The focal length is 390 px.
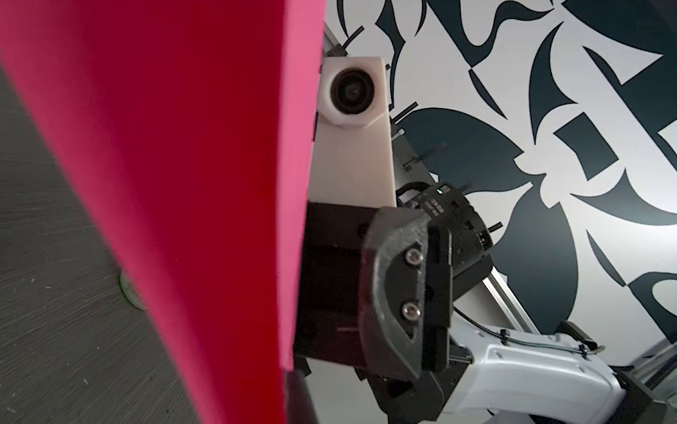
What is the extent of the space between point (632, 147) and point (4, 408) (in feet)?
3.040

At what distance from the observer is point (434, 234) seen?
0.650 feet

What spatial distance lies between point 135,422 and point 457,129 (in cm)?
64.6

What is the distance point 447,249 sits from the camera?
198 mm

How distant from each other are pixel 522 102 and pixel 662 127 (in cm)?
22.4

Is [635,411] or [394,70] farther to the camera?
[394,70]

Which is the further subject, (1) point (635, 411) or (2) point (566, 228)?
(2) point (566, 228)

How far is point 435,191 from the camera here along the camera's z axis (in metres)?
0.280

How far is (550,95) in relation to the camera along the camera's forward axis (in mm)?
753

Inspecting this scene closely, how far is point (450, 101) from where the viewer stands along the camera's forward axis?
2.442 feet

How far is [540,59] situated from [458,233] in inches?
24.53

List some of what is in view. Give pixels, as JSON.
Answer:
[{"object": "sheet", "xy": [153, 138]}]

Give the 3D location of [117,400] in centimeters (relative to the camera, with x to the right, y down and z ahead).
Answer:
(-23.3, 18.5, 39.7)

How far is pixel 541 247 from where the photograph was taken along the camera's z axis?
762 mm

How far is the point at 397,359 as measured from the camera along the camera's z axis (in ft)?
0.483

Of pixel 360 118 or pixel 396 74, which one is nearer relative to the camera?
pixel 360 118

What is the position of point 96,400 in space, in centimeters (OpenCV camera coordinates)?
(-23.9, 17.4, 36.9)

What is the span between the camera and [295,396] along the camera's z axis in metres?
0.086
